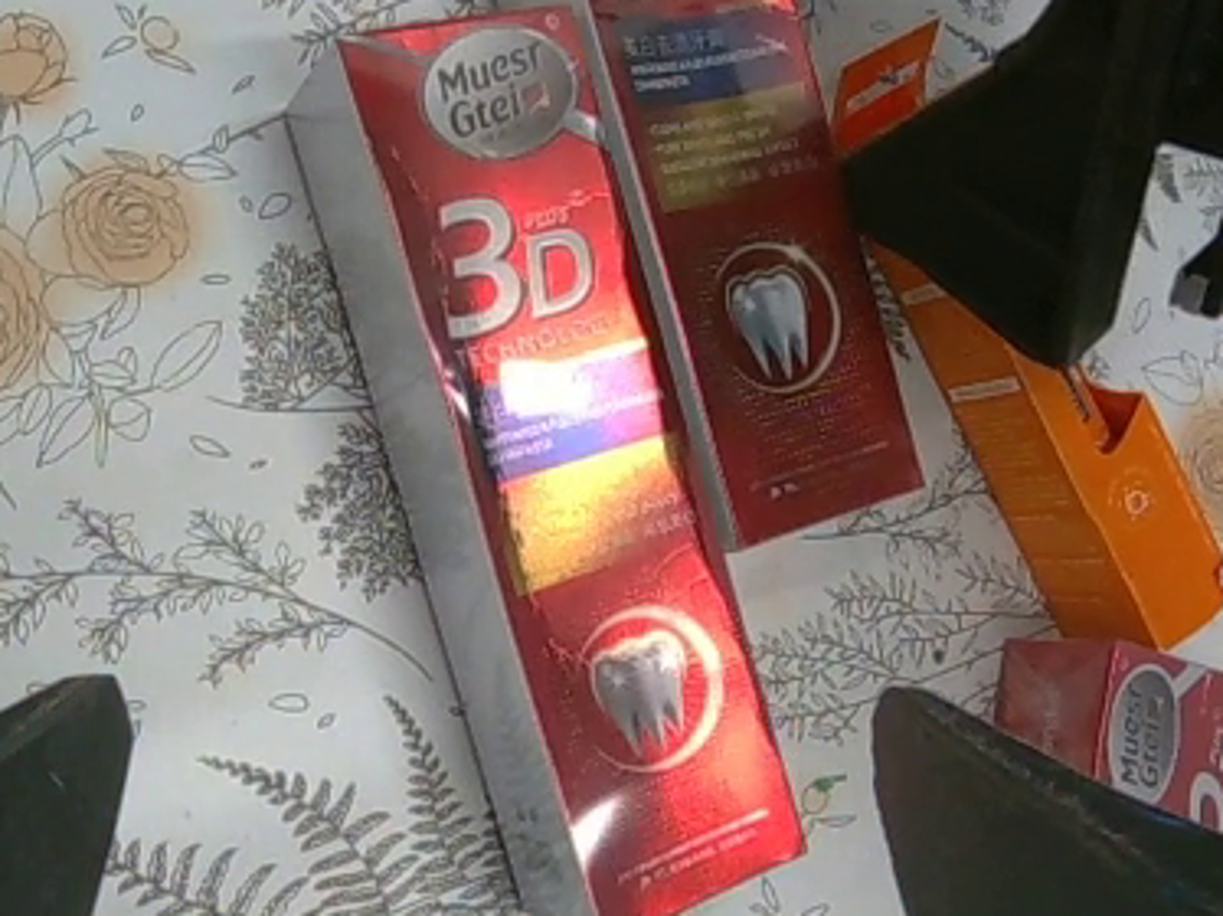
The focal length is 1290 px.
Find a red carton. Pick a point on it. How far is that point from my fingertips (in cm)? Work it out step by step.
Where the fingertips would meet: pixel (495, 713), depth ≈ 14.9 cm
Red carton: pixel (456, 168), depth ≈ 26.3 cm
Forward = object depth - fingertip depth = 26.3 - 14.9 = 11.4 cm
Right of the fingertips ≈ -0.9 cm
Down from the fingertips ≈ -9.8 cm
Straight-line distance = √(forward² + right² + down²) = √(11.4² + (-0.9)² + (-9.8)²) = 15.1 cm
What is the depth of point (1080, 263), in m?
0.25
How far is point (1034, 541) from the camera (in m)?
0.36
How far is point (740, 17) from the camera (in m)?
0.29
